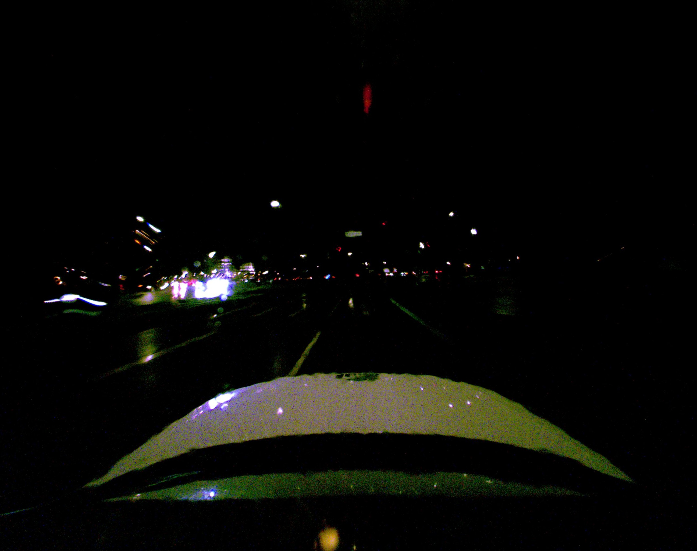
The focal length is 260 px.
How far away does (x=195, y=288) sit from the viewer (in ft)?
144

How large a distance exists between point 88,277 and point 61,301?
45.7 meters

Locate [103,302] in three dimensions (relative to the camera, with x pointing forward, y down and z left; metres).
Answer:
(20.00, 2.18, 19.13)

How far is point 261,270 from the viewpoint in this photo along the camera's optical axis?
918 inches

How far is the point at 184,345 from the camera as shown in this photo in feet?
19.8

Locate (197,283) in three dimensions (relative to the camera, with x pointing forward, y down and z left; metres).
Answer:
(44.30, 1.65, 26.42)

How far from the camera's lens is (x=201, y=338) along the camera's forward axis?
22.1ft

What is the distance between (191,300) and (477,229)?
32430 millimetres

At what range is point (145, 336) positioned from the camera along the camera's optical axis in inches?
277

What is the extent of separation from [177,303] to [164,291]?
30.4 meters

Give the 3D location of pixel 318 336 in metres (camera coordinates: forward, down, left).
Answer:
(6.71, 1.59, 0.90)

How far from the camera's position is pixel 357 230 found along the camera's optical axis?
26.2 meters

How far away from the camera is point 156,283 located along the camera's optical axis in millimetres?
38998

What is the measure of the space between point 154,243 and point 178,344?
2609cm

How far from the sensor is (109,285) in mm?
25751

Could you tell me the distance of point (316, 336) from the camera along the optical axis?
6.75m
